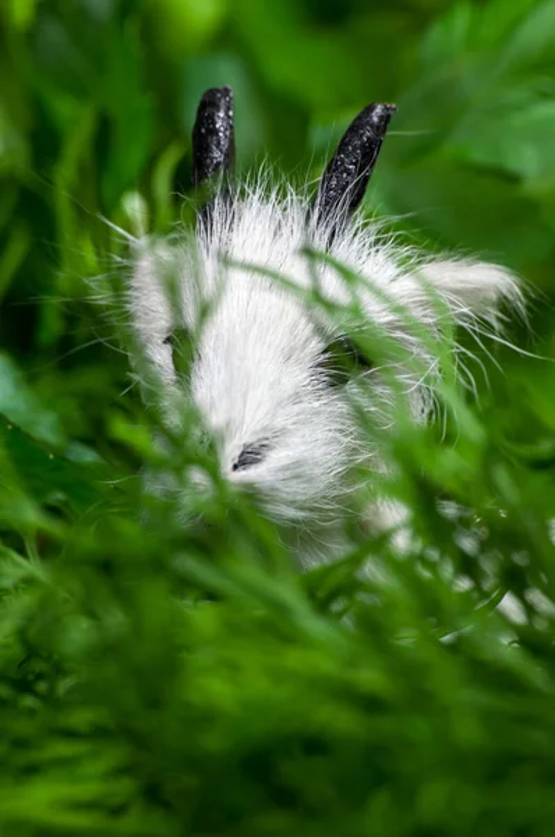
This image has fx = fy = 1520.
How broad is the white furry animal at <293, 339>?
4.8 cm.
